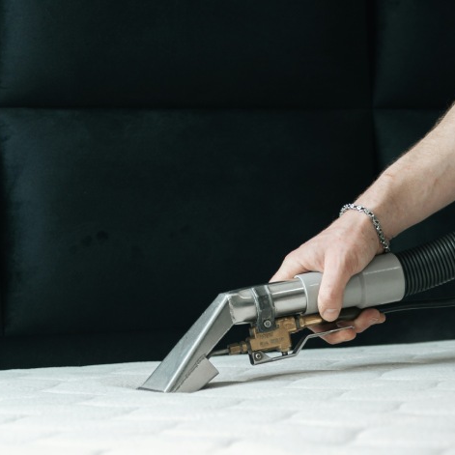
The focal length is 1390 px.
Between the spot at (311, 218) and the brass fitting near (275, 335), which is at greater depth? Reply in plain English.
The spot at (311, 218) is the farther one.
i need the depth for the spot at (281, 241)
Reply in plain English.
Roughly 1.64 m.
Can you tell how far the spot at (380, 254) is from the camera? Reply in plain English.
1.43 m from the camera.
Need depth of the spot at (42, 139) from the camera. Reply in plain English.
The depth is 1.56 m.
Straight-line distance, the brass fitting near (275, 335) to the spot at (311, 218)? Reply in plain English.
0.30 m or so.
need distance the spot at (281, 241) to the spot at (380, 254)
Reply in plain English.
Looks like 0.24 m.
